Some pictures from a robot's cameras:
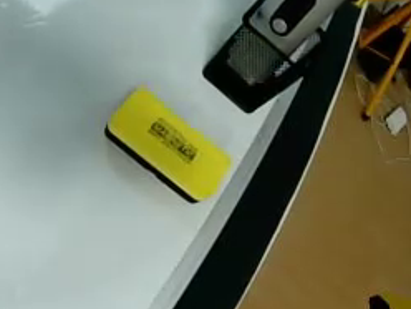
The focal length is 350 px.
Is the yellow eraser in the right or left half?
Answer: left
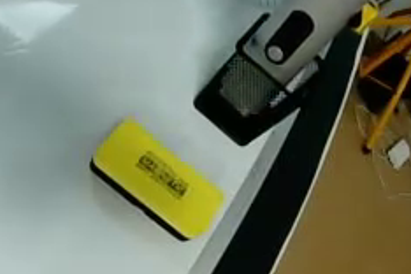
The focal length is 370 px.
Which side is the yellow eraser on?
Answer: left
